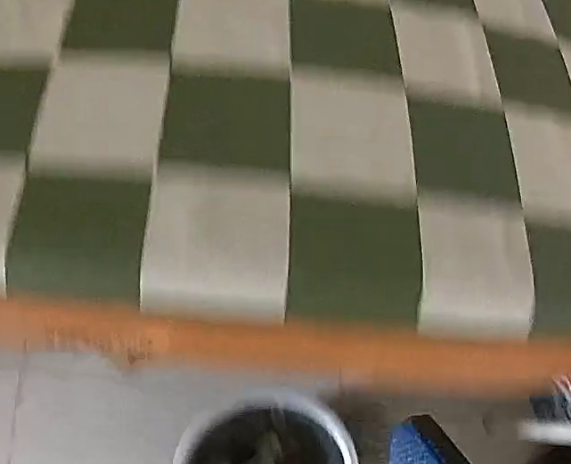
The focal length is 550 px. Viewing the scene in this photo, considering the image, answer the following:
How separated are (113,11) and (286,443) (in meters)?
0.718

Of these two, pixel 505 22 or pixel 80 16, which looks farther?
pixel 505 22

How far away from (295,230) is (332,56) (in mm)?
120

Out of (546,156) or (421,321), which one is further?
(546,156)

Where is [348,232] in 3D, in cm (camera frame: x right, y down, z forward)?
(3.3, 0.0, 28.1)

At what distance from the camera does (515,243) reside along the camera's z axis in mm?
295

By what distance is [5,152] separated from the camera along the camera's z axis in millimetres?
269

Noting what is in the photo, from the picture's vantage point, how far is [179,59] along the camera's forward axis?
12.13 inches

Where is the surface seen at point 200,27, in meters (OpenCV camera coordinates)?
(-0.048, -0.128, 0.320)

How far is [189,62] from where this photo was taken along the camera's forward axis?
0.308m

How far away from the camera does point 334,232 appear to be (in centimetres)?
28.0

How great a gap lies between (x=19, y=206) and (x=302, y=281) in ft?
0.498

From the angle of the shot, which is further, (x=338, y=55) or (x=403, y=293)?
(x=338, y=55)

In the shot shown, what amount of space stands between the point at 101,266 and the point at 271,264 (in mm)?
84

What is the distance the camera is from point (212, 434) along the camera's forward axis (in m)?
0.699

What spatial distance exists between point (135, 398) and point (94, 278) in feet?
2.391

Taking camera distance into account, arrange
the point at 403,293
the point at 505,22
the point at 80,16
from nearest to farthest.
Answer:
the point at 403,293, the point at 80,16, the point at 505,22

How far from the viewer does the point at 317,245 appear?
0.906 ft

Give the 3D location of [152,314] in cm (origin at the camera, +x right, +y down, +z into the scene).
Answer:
(-6.6, 4.2, 26.6)

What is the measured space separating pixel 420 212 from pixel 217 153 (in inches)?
4.49

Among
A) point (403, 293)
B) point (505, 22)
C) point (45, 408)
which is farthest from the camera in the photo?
point (45, 408)

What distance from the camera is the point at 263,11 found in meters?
0.332

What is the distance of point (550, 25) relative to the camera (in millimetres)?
376
